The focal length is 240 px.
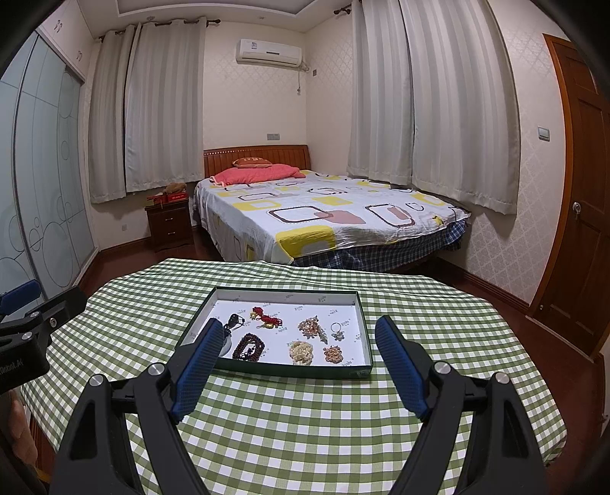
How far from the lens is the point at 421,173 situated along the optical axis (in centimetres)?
156.2

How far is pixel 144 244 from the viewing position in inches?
89.46

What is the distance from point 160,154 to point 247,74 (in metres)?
1.434

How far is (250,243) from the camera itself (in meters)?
0.914

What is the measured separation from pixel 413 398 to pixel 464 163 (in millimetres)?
1686

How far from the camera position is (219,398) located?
0.297 m

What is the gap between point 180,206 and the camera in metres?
2.058

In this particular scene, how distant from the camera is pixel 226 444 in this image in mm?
227

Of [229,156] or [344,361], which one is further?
[229,156]

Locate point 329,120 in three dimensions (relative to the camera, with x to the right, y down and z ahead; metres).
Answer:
(0.385, -1.656, 2.368)

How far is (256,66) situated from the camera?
6.959 feet

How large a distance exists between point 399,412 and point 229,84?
10.154 ft

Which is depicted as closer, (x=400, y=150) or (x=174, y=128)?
(x=400, y=150)

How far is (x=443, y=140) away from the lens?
1255mm

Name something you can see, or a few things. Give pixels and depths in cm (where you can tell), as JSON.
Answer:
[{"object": "wooden door", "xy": [583, 228]}, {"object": "shallow dark-rimmed tray", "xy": [361, 328], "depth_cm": 42.0}, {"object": "small ring", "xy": [336, 328]}, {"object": "black pendant", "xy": [234, 319], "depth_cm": 46.7}, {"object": "dark red bead bracelet", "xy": [249, 347]}]

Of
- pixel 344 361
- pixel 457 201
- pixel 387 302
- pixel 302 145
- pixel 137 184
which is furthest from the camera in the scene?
pixel 302 145

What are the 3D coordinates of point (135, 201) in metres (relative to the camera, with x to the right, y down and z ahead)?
(-1.767, -0.655, 2.050)

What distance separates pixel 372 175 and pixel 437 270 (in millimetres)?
1012
